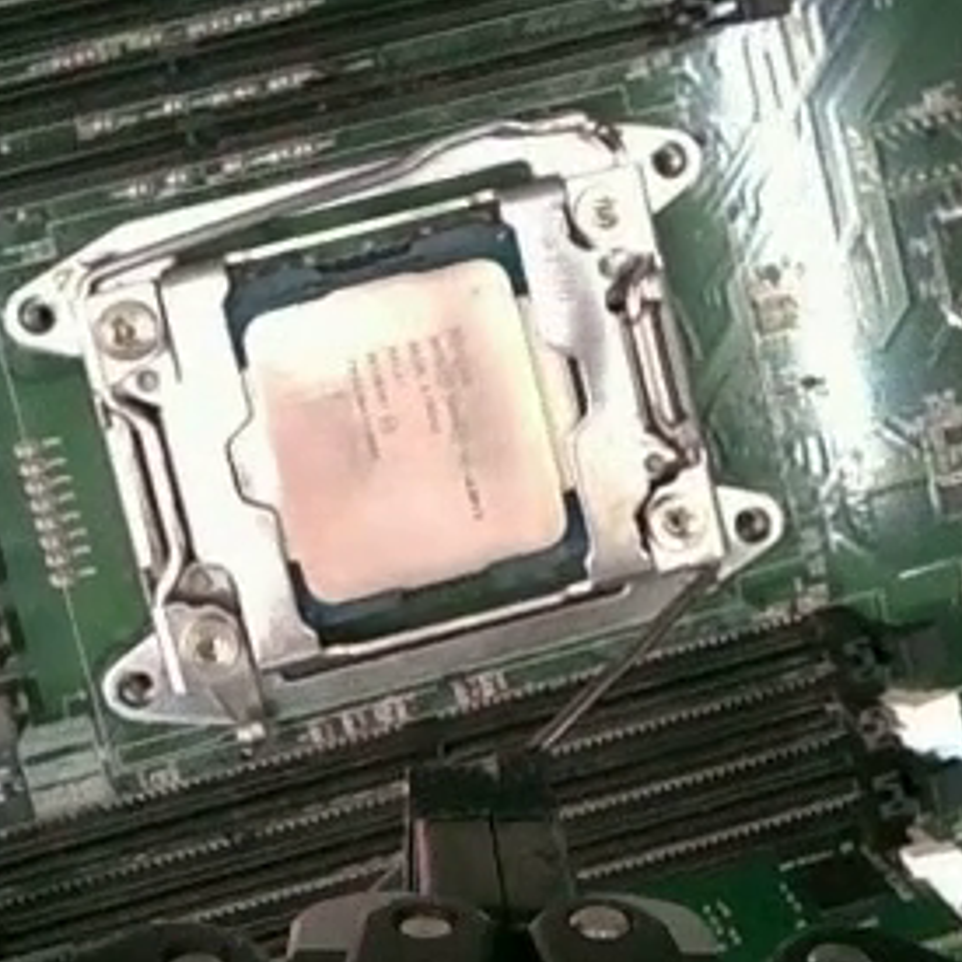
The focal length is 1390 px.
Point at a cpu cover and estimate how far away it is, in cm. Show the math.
Position in the image: (627, 362)
Edge pixels: (125, 496), (678, 344)
Size in pixels = √((678 - 125)² + (496 - 344)²) = 574 px
Physical size ≈ 8.2 cm
Depth = focal length · physical size / size in pixels = 1390 · 8.2 / 574 = 19.9 cm
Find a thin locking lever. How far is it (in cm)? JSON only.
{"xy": [634, 666], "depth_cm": 20.7}
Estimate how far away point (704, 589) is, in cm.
20.7
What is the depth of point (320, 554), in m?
0.195
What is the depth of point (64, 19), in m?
0.193
